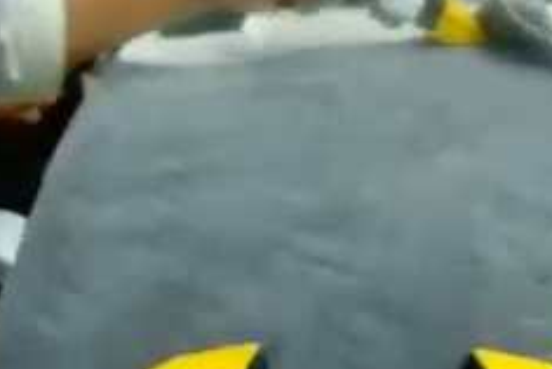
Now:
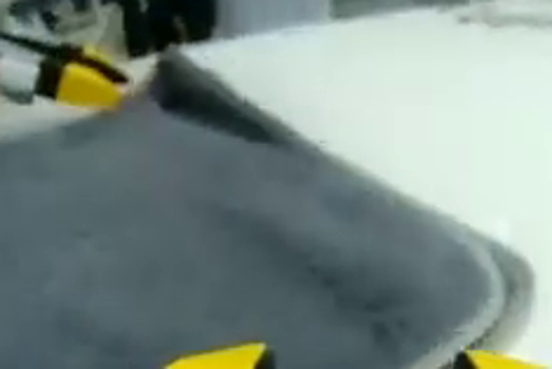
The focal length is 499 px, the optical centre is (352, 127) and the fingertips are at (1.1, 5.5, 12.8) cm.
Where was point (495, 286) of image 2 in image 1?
out of view
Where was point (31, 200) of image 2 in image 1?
[375, 109]
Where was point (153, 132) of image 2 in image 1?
[488, 69]
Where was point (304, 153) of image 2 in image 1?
out of view
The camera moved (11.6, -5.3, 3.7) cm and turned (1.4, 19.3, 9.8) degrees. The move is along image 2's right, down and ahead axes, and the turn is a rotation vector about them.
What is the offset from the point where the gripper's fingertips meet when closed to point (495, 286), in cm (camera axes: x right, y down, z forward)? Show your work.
Same point in image 1: out of view, so can't triangulate
Depth by eye ≈ 18.9 cm
Right of the camera ≈ 5.8 cm
Down from the camera ≈ 6.4 cm
From the fingertips = (right, down, depth) - fingertips = (5.8, 6.4, 18.9) - (1.1, 5.5, 12.8) = (4.7, 0.9, 6.1) cm
Between the fingers? no
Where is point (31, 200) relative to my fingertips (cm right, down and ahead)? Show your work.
Same point in image 1: (375, 109)
Lens distortion: too large to triangulate
Depth by eye ≈ 25.0 cm
Right of the camera ≈ -19.0 cm
Down from the camera ≈ 4.3 cm
From the fingertips = (right, down, depth) - fingertips = (-19.0, 4.3, 25.0) - (1.1, 5.5, 12.8) = (-20.1, -1.2, 12.2) cm
Between the fingers? no
